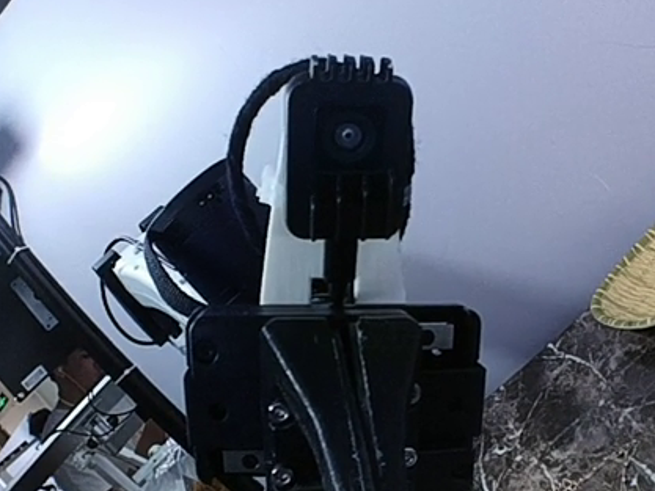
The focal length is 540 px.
Q1. I need to know which of pixel column 495, row 46 and pixel column 288, row 474 is farther from the camera.
A1. pixel column 495, row 46

Q2. How much is the distance from pixel column 288, row 474 to pixel column 495, row 46?
A2. roughly 64.3 cm

Q3. distance from camera to pixel column 479, row 0?
A3. roughly 64.5 cm

Q4. Give me the depth of pixel column 526, row 261.
A4. roughly 68.3 cm

Q5. Where along the depth axis is pixel column 597, row 221, counting from the camera?
A5. roughly 66.7 cm

Q6. 100 cm: is pixel column 542, row 355 farther than that from the camera? Return a boolean.
A6. false

Q7. Estimate, in the real 3D scene, the distance from pixel column 591, row 200 to pixel column 479, row 0.
A7. roughly 30.7 cm

